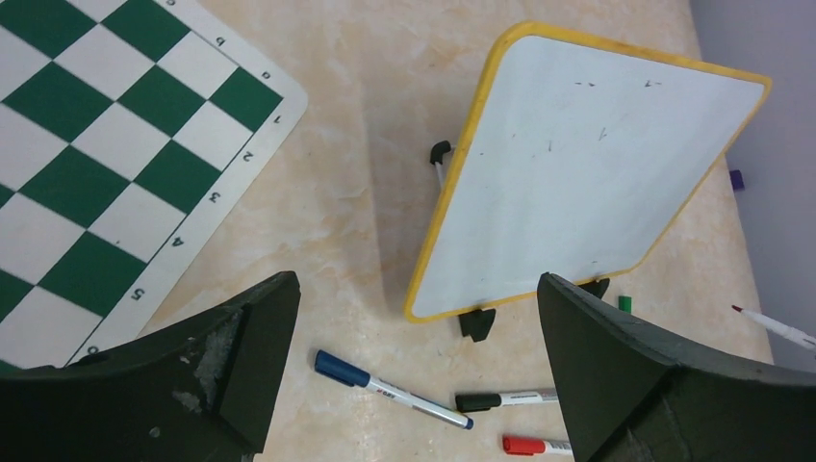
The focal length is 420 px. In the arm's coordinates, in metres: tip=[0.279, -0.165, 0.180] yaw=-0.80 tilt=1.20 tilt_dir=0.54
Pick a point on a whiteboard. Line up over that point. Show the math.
Whiteboard: at (604, 122)
Where the gripper would land: (297, 313)
Offset right in the picture ≈ 0.151 m
Offset up in the picture ≈ 0.118 m
Picture right, in the arm's axes = (cos(yaw), sin(yaw)) = (cos(-0.80), sin(-0.80)) = (0.697, -0.717)
Picture up, in the arm's axes = (-sin(yaw), cos(yaw)) = (0.717, 0.697)
Move = offset right × picture right + offset up × picture up = 0.151 × (0.697, -0.717) + 0.118 × (0.717, 0.697) = (0.190, -0.026) m
Target = tip + move = (0.279, -0.165) + (0.190, -0.026) = (0.469, -0.191) m
Length of the move = √(0.190² + (-0.026)²) = 0.192 m
Lined up to begin with (within 0.02 m)? 0.192 ≥ 0.02, so no
